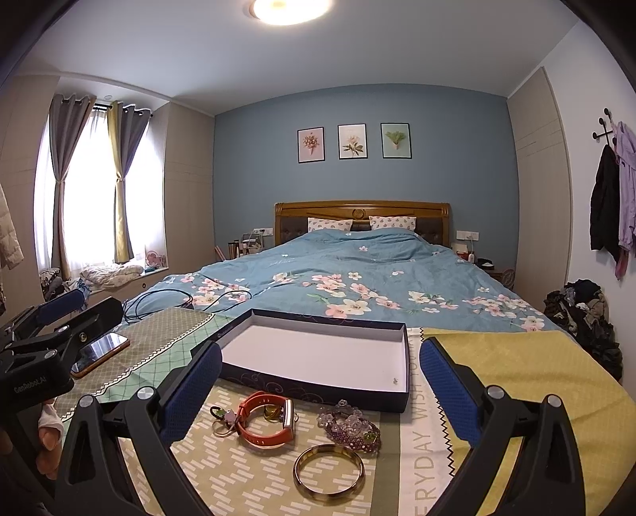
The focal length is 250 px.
Who's closer to the camera, pixel (504, 262) or pixel (358, 285)?
pixel (358, 285)
What's the distance to pixel (234, 423) from the camera position? (Unit: feet)
0.7
How far does the camera sit from pixel (458, 281)? (Unit: feet)
3.5
Please report the distance between the lens and pixel (207, 218). (Unit: feet)
9.2
is pixel (295, 209) closer than 10 feet to the camera
Write 1 for yes and 0 for no.
1
Distance of pixel (234, 423) relative to pixel (295, 209)? (Unit: feet)
8.1
What's the distance to pixel (132, 293) from the camera position? (Unit: feet)
5.9
